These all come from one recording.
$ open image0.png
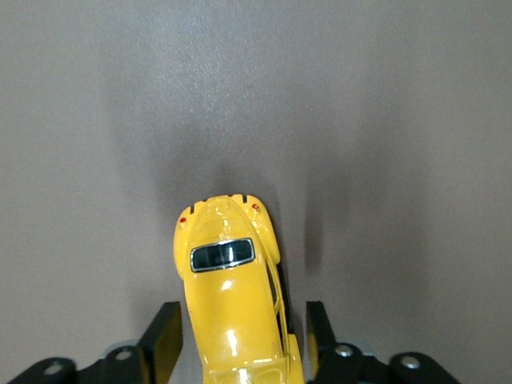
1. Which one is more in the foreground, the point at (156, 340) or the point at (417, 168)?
The point at (156, 340)
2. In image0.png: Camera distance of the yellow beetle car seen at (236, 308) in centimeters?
15.1cm
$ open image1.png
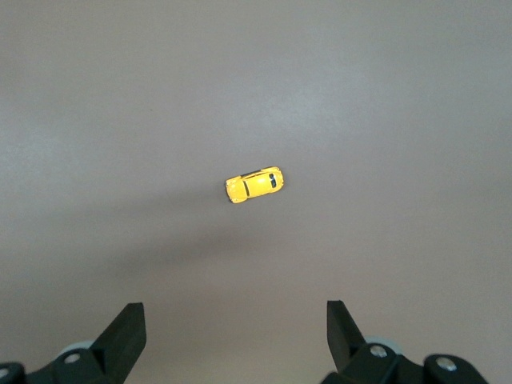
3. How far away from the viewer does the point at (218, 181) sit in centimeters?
58.8cm
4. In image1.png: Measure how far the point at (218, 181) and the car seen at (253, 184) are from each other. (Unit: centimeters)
7.4cm
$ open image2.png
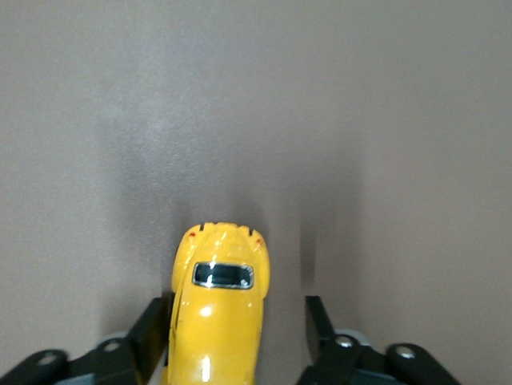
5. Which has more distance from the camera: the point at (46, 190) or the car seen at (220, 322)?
The point at (46, 190)
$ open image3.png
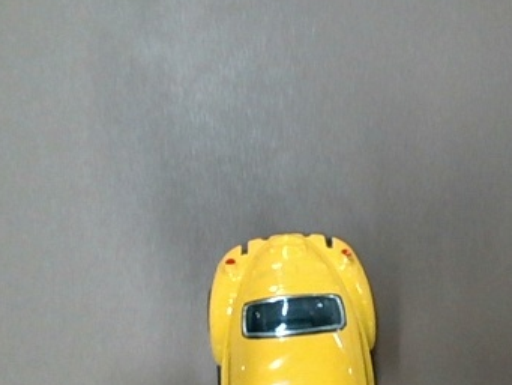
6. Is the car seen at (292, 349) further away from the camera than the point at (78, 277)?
No
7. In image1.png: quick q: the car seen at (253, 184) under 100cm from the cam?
Yes
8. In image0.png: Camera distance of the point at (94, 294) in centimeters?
18.0cm
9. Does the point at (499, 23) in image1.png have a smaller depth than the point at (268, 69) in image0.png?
No
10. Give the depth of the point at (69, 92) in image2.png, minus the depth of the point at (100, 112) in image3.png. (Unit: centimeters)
-2.9cm
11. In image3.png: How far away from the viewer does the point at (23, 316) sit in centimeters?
18.4cm
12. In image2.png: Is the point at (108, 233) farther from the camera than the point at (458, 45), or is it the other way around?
The point at (458, 45)
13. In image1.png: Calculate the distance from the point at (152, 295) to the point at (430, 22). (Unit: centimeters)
73.5cm
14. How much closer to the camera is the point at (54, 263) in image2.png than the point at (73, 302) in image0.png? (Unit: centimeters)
2.7cm
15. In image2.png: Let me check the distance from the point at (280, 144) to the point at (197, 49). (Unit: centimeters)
6.7cm
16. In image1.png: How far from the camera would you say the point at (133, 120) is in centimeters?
56.8cm
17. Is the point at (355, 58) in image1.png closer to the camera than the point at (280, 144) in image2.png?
No
